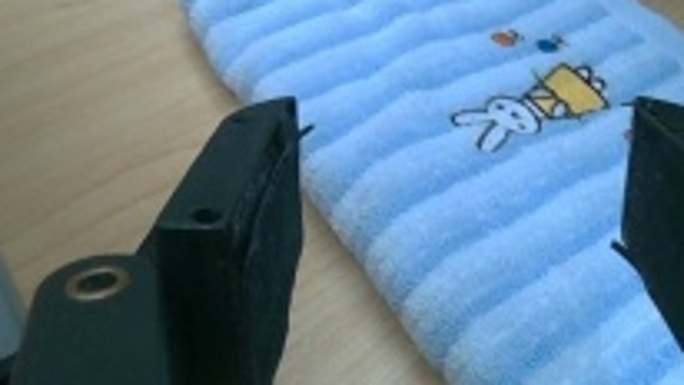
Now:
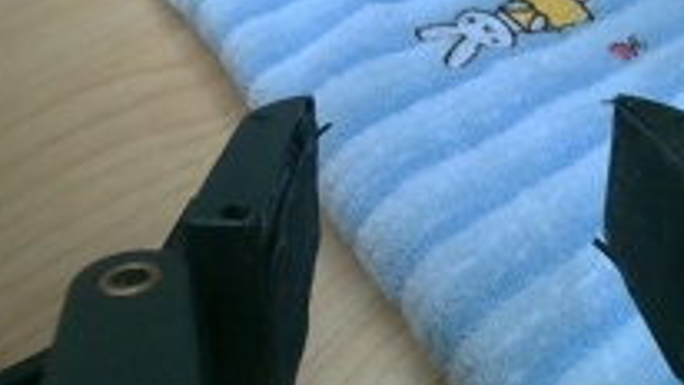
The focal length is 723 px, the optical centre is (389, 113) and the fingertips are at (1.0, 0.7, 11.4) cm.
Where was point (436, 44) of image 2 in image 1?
[470, 130]
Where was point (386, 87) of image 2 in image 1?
[427, 170]
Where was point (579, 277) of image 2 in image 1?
[603, 348]
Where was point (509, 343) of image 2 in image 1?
out of view
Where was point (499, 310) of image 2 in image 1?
[535, 377]
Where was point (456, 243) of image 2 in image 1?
[494, 316]
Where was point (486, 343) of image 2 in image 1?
out of view
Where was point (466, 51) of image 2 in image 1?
[497, 136]
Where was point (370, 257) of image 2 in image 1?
[415, 326]
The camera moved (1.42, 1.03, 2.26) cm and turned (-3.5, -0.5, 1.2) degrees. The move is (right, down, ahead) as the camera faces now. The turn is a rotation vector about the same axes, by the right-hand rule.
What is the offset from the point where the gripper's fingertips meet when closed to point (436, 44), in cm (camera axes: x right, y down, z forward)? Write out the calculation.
In image 1: (470, 130)
Lens distortion: small
Corrected for the turn = (470, 130) rotated by (3.5, 0.5, -1.2) degrees = (476, 84)
Shift in x = 476 − 436 = 40 px
Pixels from centre = 476 − 389 = 87 px
Depth = (focal length × move right − pixels from centre × move ahead) ÷ shift = (723 × 1.42 − 87 × 2.26) ÷ 40 = (1026.66 − 196.62) ÷ 40 = 830.04 ÷ 40 = 20.8 cm
Right of the camera = (x − centre x) × depth ÷ focal length = (436 − 389) × 20.8 ÷ 723 = 1.4 cm
Down from the camera = (y − centre y) × depth ÷ focal length = (44 − 113) × 20.8 ÷ 723 = -2.0 cm
Offset = (right, down, depth) − fingertips = (1.4, -2.0, 20.8) − (1.0, 0.7, 11.4) = (0.4, -2.7, 9.4) cm
Would the fingertips close on that exact spot? no
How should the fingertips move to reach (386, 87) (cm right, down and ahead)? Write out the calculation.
In image 1: (427, 170)
Lens distortion: small
Corrected for the turn = (427, 170) rotated by (3.5, 0.5, -1.2) degrees = (434, 125)
Shift in x = 434 − 386 = 48 px
Pixels from centre = 434 − 389 = 45 px
Depth = (focal length × move right − pixels from centre × move ahead) ÷ shift = (723 × 1.42 − 45 × 2.26) ÷ 48 = (1026.66 − 101.7) ÷ 48 = 924.96 ÷ 48 = 19.3 cm
Right of the camera = (x − centre x) × depth ÷ focal length = (386 − 389) × 19.3 ÷ 723 = -0.1 cm
Down from the camera = (y − centre y) × depth ÷ focal length = (87 − 113) × 19.3 ÷ 723 = -0.7 cm
Offset = (right, down, depth) − fingertips = (-0.1, -0.7, 19.3) − (1.0, 0.7, 11.4) = (-1.1, -1.4, 7.9) cm
Would the fingertips close on that exact spot? no
